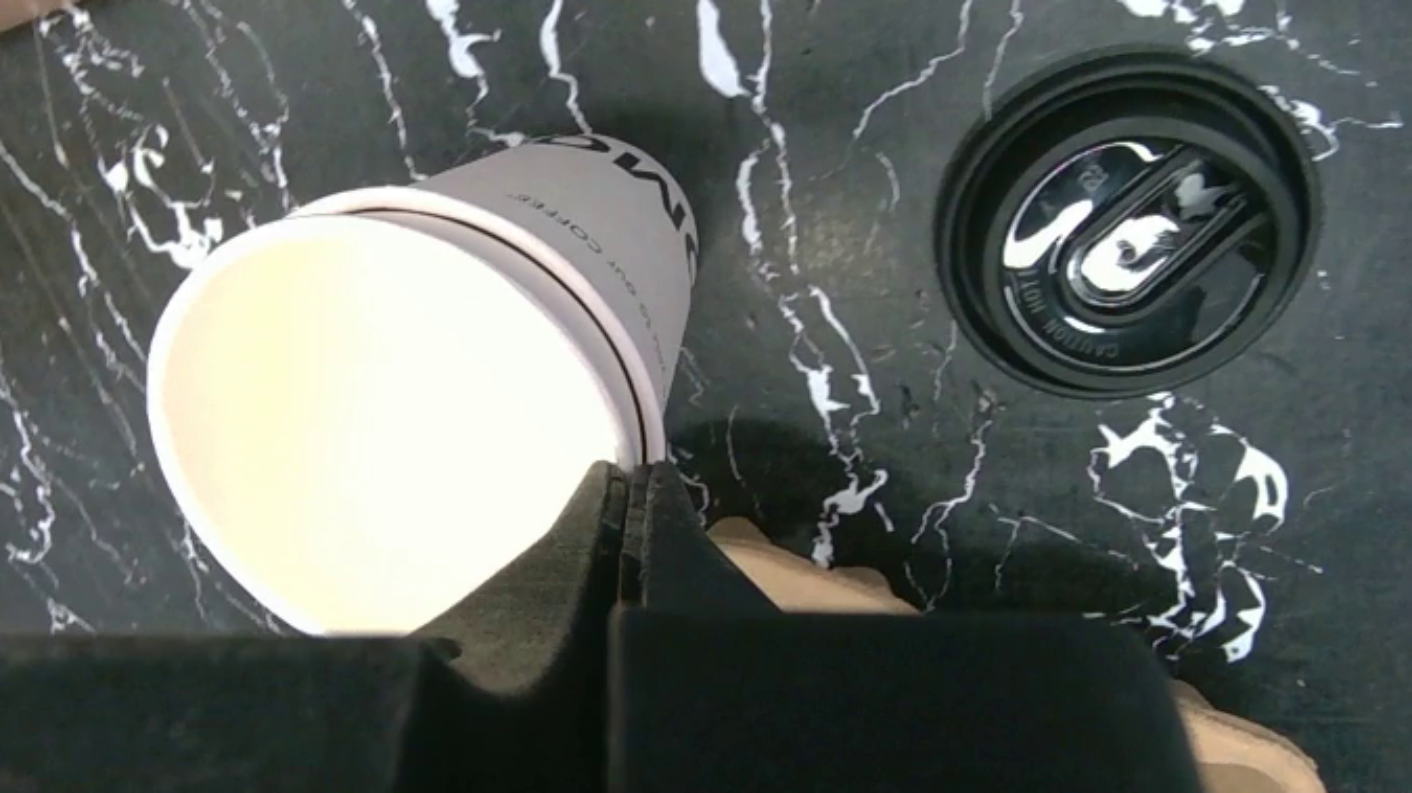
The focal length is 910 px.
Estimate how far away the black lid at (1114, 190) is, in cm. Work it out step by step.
Physical span: about 8.4 cm
Endpoints: (1070, 68), (1184, 382)
Span in pixels = sqrt((1184 - 1070)^2 + (382 - 68)^2) = 334 px
Distance from the camera = focal length * physical span / span in pixels = 910 * 8.4 / 334 = 22.9 cm
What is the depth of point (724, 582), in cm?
9.3
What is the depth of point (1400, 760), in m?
0.290
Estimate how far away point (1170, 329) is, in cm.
22.5
